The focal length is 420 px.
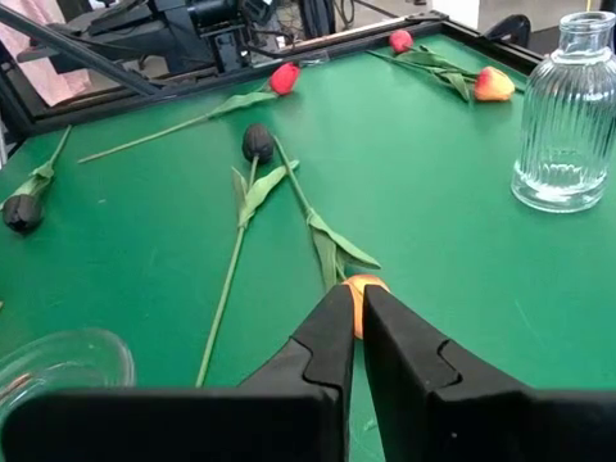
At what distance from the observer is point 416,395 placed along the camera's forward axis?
0.196 ft

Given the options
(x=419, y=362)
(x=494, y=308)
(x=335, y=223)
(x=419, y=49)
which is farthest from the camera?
(x=419, y=49)

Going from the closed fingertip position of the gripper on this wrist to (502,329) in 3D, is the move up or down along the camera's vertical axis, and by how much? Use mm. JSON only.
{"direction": "down", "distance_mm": 39}

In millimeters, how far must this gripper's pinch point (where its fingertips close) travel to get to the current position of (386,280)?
188

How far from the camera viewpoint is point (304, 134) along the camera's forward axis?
50.7cm

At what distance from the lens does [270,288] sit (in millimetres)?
307

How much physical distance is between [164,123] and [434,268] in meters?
0.497

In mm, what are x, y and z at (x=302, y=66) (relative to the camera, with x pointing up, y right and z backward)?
(288, -10, -725)

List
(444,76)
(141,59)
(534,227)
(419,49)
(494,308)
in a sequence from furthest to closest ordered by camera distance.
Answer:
1. (141,59)
2. (419,49)
3. (444,76)
4. (534,227)
5. (494,308)

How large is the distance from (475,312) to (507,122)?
0.265m

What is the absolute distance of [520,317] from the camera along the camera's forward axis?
0.245m

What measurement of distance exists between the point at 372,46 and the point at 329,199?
46.1 centimetres

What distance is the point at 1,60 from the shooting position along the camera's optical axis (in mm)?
660

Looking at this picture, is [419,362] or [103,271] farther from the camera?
[103,271]

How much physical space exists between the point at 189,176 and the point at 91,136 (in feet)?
0.936

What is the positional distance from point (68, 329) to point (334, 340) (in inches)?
12.24

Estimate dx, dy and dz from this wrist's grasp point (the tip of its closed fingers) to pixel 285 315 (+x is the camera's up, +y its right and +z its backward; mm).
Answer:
(-38, -28, -175)

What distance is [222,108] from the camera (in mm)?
613

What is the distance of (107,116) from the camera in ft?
2.330

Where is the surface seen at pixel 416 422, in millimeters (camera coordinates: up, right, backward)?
(-28, 16, -61)

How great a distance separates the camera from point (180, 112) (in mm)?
662

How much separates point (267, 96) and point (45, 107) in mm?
445

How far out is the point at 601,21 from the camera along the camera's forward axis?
0.248 meters

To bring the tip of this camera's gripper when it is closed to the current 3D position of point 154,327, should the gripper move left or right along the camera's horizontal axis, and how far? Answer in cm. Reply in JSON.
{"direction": "left", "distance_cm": 12.3}

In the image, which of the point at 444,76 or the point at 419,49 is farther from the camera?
the point at 419,49

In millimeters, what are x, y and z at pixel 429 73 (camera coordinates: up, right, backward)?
(223, 173, -585)

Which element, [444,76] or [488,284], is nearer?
[488,284]
